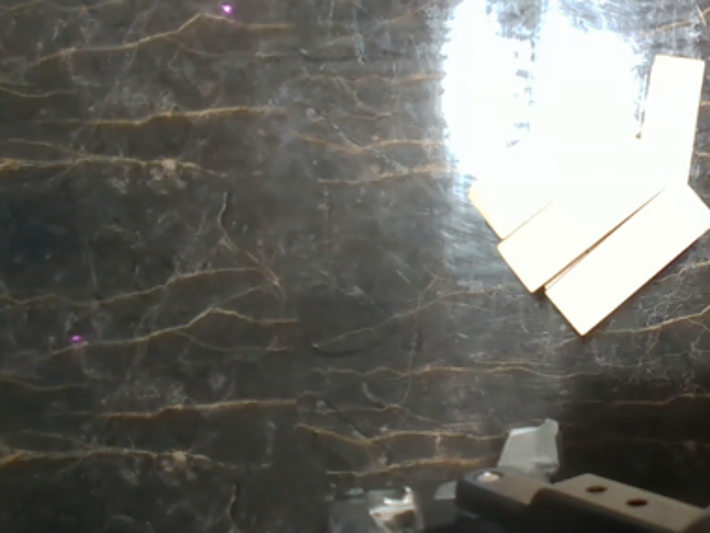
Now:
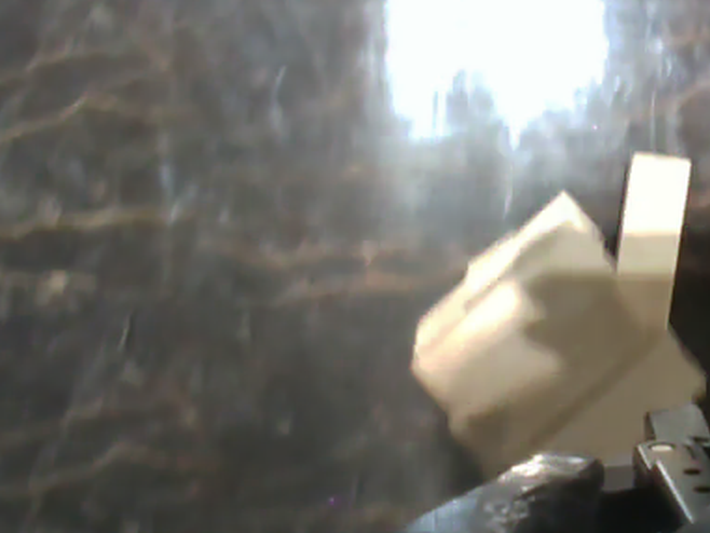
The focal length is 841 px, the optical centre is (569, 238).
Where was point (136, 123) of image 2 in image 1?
[241, 35]
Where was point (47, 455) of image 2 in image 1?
[151, 314]
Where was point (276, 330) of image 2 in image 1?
[349, 210]
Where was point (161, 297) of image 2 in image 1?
[255, 179]
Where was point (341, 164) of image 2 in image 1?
[409, 69]
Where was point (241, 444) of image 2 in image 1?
[315, 308]
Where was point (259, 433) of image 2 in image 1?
[331, 299]
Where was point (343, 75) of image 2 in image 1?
out of view
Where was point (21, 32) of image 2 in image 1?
out of view
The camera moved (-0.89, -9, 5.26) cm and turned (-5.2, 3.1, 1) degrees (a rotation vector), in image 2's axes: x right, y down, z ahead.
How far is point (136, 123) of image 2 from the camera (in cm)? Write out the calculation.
In image 1: (241, 35)
Lens distortion: small
With the camera's turn undone = (241, 35) rotated by (5.2, -3.1, -1) degrees = (173, -47)
Parallax in y = -47 - 123 = -170 px
Pixels from centre = -47 - 238 = -285 px
Depth = (focal length × move down - pixels from centre × move ahead) / parallax = (841 × (-9) - (-285) × 5.26) / (-170) = (-7569 - (-1499.1)) / (-170) = -6069.9 / (-170) = 35.7 cm
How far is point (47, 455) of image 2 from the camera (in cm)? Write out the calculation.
In image 1: (151, 314)
Lens distortion: small
With the camera's turn undone = (151, 314) rotated by (5.2, -3.1, -1) degrees = (95, 246)
Parallax in y = 246 - 455 = -209 px
Pixels from centre = 246 - 238 = 8 px
Depth = (focal length × move down - pixels from centre × move ahead) / parallax = (841 × (-9) - 8 × 5.26) / (-209) = (-7569 - 42.08) / (-209) = -7611.08 / (-209) = 36.4 cm
